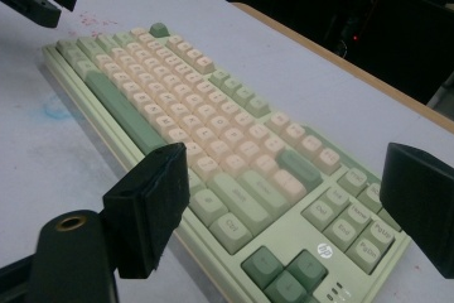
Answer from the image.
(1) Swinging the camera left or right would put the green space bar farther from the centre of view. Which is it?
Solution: right
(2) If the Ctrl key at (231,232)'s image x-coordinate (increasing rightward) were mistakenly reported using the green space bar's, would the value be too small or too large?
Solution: too small
